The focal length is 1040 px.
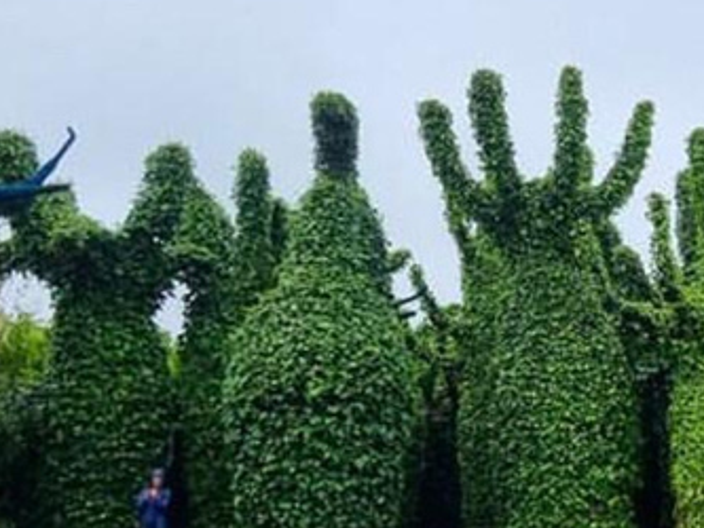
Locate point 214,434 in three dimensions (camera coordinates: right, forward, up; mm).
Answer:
(-1602, 12396, -1989)

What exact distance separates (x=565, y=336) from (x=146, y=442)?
15.9ft

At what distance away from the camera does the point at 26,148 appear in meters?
12.2

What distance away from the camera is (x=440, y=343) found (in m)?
16.8

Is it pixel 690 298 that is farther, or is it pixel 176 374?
pixel 176 374

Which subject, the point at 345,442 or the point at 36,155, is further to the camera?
the point at 36,155

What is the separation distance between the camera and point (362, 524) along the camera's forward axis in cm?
1042

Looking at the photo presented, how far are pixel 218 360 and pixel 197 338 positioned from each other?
0.39 m

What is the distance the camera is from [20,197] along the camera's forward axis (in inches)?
423

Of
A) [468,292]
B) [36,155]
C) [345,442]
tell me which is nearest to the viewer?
[345,442]

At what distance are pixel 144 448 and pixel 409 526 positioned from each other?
570cm

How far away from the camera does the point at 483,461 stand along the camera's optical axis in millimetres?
14352

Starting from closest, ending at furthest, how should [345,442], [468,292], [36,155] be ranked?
[345,442] → [36,155] → [468,292]

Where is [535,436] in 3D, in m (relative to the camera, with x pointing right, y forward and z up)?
(1.96, 11.11, -1.83)

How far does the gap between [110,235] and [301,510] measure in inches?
153

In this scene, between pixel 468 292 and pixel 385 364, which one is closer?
pixel 385 364

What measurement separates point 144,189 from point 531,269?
15.0ft

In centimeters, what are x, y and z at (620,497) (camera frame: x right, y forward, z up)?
(285, 1104, -247)

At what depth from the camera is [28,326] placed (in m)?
17.4

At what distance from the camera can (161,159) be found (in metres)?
12.3

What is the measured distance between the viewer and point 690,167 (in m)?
11.8

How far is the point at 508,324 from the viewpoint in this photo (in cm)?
1165

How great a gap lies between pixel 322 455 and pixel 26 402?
388 centimetres
